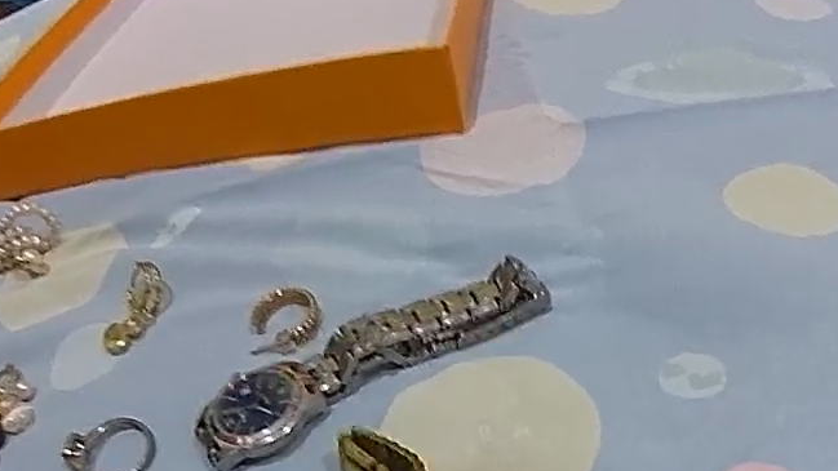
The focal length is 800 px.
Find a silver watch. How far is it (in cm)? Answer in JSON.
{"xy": [260, 414], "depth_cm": 17.7}
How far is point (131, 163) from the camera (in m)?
0.267
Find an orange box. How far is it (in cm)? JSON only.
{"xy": [282, 31], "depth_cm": 32.9}
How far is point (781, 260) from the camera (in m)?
0.179
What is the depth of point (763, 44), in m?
0.246
